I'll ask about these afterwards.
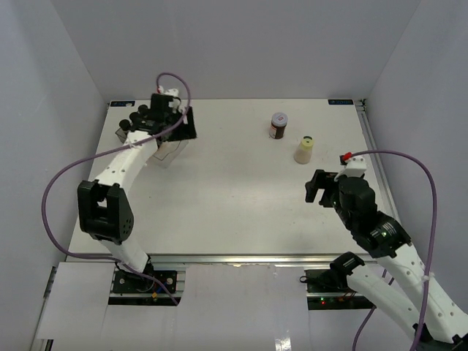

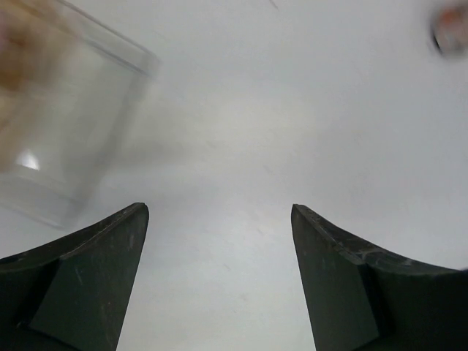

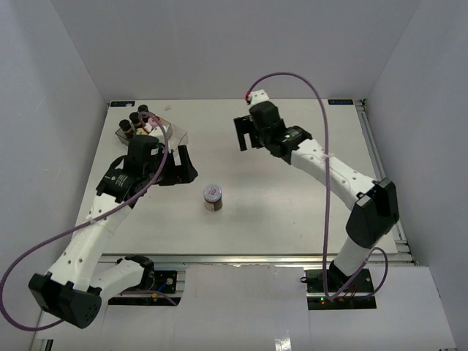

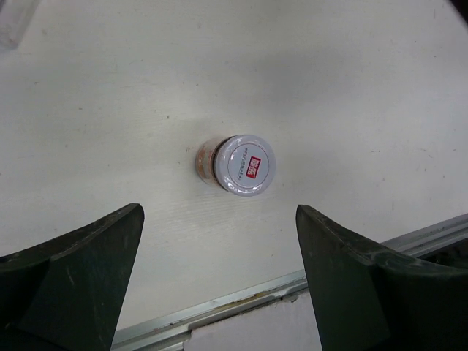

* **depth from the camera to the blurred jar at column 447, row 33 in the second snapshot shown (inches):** 12.8
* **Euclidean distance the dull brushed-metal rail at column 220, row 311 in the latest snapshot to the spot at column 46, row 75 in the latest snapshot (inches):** 14.0
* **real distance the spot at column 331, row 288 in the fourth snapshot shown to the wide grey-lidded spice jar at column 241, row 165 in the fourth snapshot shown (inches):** 7.4
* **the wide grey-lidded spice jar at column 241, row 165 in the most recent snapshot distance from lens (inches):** 11.0
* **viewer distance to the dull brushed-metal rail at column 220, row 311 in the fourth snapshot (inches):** 15.5
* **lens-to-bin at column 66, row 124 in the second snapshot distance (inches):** 10.7
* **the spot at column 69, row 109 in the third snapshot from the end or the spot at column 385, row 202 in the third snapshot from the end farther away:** spot at column 385, row 202 in the third snapshot from the end
